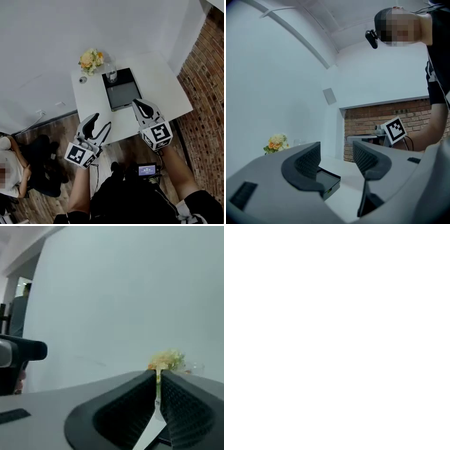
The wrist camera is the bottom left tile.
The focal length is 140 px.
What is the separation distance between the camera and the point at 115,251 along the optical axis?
80.8 cm

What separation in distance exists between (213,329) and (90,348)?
2.237 ft

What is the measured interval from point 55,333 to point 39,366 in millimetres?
434

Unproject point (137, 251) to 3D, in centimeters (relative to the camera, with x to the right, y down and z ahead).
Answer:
(12.3, -47.1, 69.2)

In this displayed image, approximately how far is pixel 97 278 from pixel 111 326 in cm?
34.2

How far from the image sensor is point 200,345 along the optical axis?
497 mm

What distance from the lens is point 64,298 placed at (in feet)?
3.736

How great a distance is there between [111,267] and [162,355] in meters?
0.646

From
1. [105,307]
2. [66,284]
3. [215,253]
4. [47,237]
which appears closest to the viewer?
[215,253]

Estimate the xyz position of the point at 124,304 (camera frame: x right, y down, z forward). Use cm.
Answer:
(6.3, -17.4, 74.6)

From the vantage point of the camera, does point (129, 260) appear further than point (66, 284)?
No

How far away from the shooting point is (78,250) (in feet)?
3.570

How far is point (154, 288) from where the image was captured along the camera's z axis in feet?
2.066

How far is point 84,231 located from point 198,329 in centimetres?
123.1

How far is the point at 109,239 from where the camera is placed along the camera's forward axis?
2.782ft

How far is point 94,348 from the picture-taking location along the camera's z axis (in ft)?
2.921

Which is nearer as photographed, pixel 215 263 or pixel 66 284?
pixel 215 263

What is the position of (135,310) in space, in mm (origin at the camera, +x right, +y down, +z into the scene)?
(112, -131, 702)

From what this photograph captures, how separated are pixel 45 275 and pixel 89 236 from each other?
0.718 meters

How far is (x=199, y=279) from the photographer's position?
48.2 centimetres

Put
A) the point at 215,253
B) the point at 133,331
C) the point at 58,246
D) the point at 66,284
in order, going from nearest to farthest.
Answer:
the point at 215,253, the point at 133,331, the point at 66,284, the point at 58,246

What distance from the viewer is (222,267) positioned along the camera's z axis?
41.0 cm

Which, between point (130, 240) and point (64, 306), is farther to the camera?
point (64, 306)
